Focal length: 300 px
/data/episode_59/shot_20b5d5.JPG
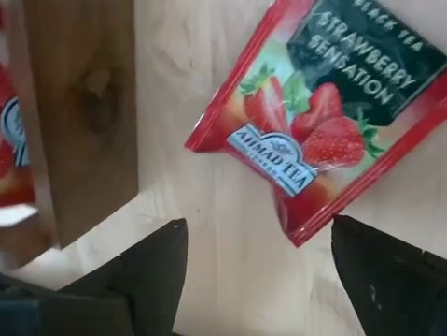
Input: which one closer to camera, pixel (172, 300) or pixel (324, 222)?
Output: pixel (172, 300)
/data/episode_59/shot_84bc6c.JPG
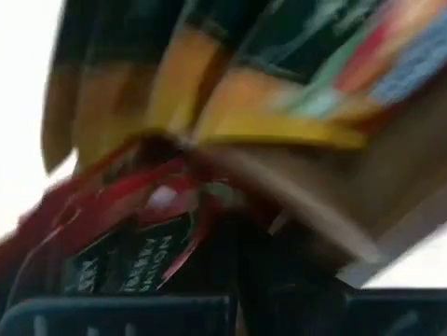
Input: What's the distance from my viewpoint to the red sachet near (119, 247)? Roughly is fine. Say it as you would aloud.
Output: nine centimetres
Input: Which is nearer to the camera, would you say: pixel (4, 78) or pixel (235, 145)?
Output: pixel (235, 145)
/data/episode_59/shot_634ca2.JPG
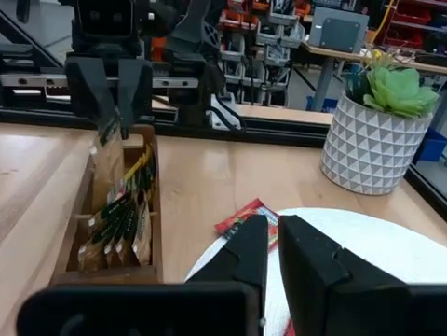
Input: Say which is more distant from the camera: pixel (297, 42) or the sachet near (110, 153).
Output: pixel (297, 42)
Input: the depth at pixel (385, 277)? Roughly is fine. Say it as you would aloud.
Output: six centimetres
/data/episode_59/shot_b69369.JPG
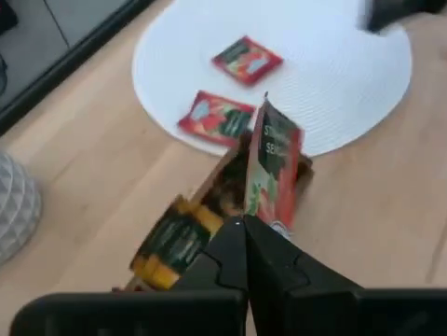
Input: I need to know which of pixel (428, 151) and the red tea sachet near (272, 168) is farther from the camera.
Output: pixel (428, 151)
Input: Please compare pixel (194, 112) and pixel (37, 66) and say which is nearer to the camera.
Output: pixel (194, 112)
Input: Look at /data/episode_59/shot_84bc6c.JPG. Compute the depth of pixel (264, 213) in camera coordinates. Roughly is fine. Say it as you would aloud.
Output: ten centimetres
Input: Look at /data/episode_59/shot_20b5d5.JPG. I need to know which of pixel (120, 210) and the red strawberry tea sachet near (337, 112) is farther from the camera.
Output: pixel (120, 210)
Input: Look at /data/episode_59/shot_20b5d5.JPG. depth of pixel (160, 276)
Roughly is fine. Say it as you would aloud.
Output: eight centimetres
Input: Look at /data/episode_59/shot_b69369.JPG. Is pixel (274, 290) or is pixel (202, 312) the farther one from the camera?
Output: pixel (274, 290)
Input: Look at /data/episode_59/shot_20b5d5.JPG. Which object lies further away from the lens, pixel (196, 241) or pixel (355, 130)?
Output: pixel (196, 241)
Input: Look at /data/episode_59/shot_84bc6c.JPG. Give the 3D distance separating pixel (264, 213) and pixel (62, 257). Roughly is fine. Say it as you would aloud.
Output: six centimetres
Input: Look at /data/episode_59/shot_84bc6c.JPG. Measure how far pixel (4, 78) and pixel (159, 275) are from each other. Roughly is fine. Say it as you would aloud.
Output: ten centimetres
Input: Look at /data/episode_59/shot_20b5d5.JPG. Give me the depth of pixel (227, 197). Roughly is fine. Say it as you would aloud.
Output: fourteen centimetres
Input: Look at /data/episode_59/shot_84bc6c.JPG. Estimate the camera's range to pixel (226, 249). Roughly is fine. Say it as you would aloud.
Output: eight centimetres
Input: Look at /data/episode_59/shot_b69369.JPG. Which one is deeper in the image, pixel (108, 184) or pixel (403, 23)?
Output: pixel (403, 23)
